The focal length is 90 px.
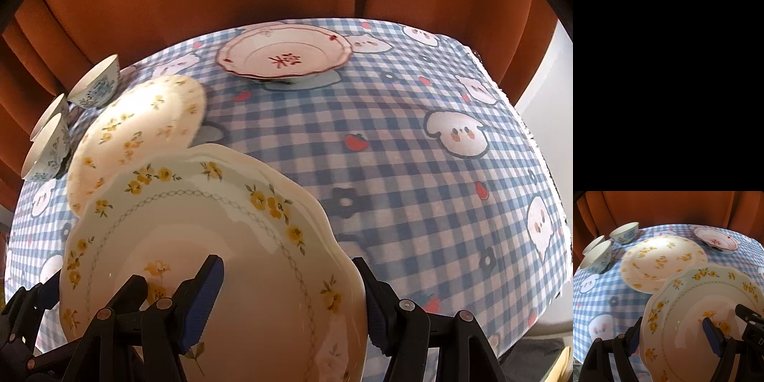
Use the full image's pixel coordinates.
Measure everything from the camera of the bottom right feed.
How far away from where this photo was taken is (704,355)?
92mm

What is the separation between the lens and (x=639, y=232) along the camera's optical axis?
37.0cm

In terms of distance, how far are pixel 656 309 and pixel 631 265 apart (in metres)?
0.139

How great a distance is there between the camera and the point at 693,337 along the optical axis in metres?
0.107

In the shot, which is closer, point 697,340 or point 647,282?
point 697,340

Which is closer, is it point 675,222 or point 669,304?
point 669,304

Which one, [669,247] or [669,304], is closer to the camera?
[669,304]

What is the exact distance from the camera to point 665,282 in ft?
0.389

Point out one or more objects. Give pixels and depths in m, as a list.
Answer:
- round floral plate [662,261]: 0.225 m

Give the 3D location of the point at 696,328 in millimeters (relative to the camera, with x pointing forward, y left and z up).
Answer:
(113, -38, -58)

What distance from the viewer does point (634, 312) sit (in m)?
0.165

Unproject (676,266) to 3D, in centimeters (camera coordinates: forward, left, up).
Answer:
(20.9, -2.0, 4.6)

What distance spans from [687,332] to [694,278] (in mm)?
78

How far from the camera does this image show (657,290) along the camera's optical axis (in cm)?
14.9

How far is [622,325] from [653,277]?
0.120 meters

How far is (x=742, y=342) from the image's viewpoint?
52 mm

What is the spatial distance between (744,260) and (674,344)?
0.354 meters

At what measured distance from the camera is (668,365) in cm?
8.0
